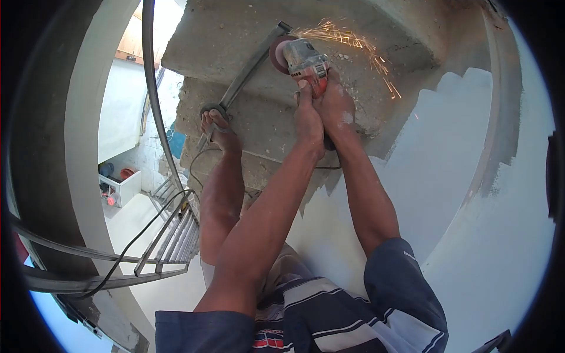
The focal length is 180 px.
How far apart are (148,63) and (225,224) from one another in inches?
18.25

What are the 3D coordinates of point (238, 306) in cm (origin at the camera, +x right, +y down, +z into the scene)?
(-5.8, 16.0, 17.8)

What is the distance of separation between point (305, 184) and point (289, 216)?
58mm

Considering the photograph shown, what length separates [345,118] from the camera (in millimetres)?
288

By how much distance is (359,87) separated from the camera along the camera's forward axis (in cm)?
46.7

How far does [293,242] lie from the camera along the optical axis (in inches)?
38.30

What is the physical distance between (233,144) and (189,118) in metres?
0.249

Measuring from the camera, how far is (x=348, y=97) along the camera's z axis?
0.290m

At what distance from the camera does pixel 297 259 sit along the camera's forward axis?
613mm

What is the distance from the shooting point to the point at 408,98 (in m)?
0.403

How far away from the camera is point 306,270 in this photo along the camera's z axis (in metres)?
0.601

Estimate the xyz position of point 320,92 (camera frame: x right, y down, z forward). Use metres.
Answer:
(0.066, -0.155, 0.302)

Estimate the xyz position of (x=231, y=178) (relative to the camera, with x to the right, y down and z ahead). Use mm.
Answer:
(-140, 2, 459)

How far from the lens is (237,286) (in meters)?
0.206

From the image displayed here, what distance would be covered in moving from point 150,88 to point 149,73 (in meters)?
0.060

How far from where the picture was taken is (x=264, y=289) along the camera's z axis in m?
0.435
